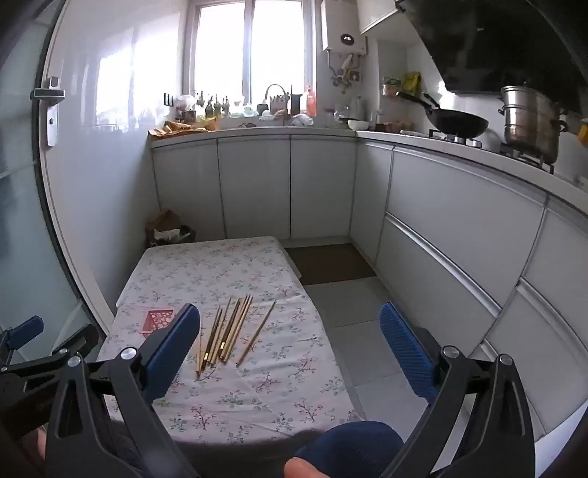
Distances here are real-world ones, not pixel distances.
the point at (296, 422) to the point at (266, 223) straight line: 115 cm
distance the point at (101, 259) to the point at (409, 143): 125 cm
measured depth of the point at (409, 143): 73 cm
the point at (241, 227) depth estimate: 135 cm
the point at (171, 166) distance from lens: 111 cm
the point at (101, 259) distance to camera: 62 cm
viewer distance to the point at (240, 116): 155 cm
the point at (266, 223) compared to the point at (296, 422), nearer: the point at (296, 422)
